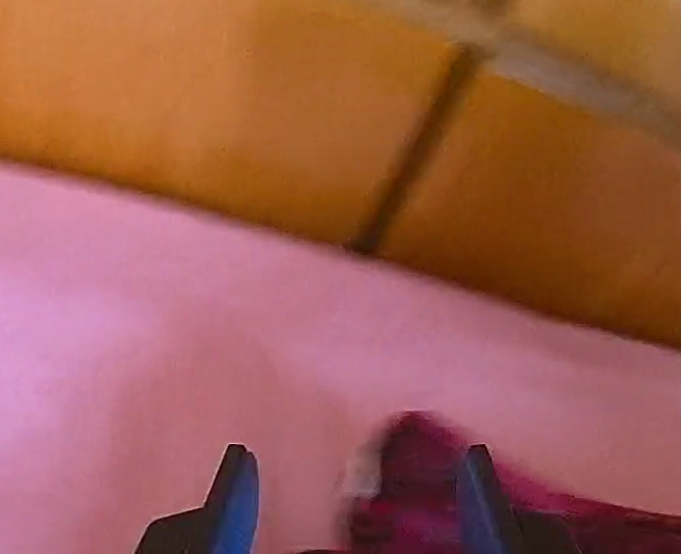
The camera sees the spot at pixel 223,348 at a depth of 11.5 inches.
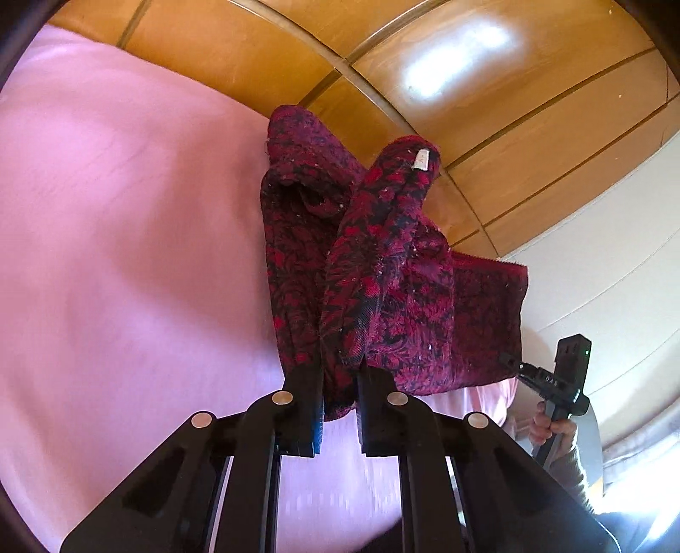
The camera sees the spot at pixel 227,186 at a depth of 8.4 inches.
